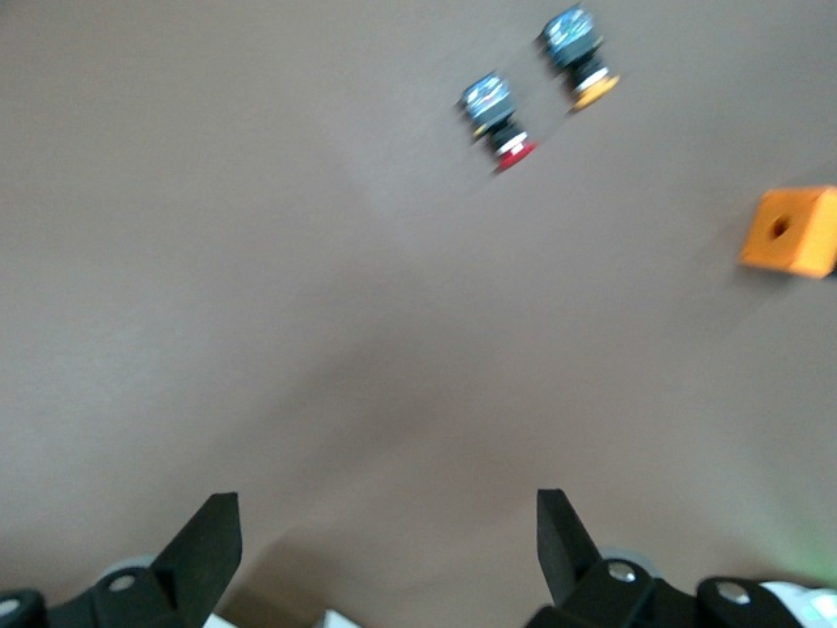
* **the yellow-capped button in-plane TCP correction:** right 6.3 inches / up 10.2 inches
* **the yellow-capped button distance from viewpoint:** 17.8 inches
